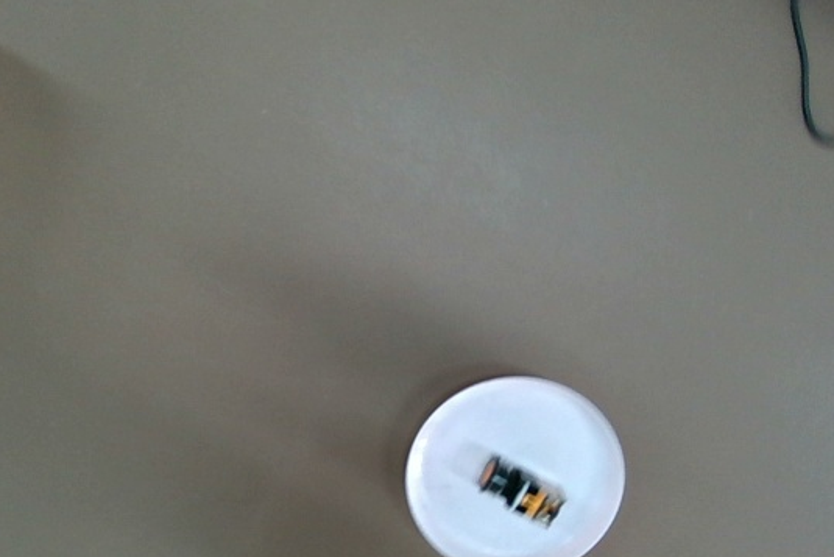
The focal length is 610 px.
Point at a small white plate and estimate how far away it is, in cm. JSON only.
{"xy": [533, 423], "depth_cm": 52.2}
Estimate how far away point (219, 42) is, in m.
0.48
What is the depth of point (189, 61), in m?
0.49
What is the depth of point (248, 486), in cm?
56.8
